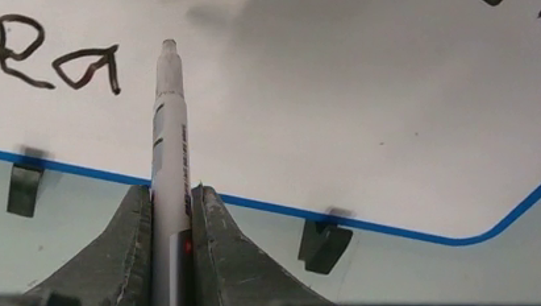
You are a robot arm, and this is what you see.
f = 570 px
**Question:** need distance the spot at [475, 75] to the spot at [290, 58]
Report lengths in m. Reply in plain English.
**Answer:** The real-world distance between the spot at [475, 75] and the spot at [290, 58] is approximately 0.073 m.

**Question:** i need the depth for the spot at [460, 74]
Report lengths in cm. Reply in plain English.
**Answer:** Looking through the camera, the spot at [460, 74] is about 23.4 cm away.

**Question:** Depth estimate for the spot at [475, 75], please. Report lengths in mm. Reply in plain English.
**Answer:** The z-distance from the camera to the spot at [475, 75] is 236 mm.

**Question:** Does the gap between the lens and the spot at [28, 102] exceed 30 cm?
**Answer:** No.

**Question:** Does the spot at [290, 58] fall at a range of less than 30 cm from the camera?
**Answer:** Yes.

